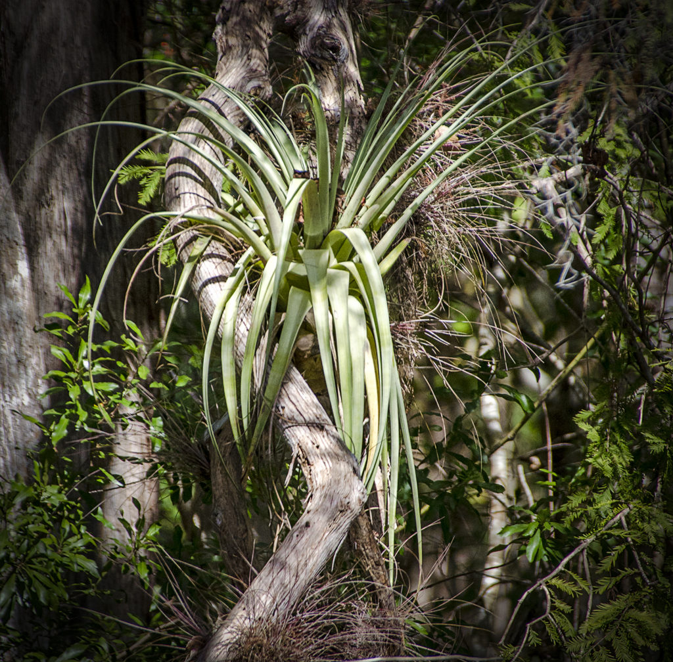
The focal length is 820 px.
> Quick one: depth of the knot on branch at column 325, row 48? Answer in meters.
The knot on branch at column 325, row 48 appears at a camera distance of 1.283 meters.
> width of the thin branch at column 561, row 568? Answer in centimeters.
To grasp the thin branch at column 561, row 568, the gripper must open about 1.0 centimeters.
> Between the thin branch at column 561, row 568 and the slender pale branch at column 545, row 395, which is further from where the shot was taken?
Between the slender pale branch at column 545, row 395 and the thin branch at column 561, row 568, the more distant from the lens is the slender pale branch.
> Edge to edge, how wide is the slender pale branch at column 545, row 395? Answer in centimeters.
The slender pale branch at column 545, row 395 has a width of 1.3 centimeters.
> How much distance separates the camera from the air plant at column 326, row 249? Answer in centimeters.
Looking through the camera, the air plant at column 326, row 249 is about 109.8 centimeters away.
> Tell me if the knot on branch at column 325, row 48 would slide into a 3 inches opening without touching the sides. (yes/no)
Yes.
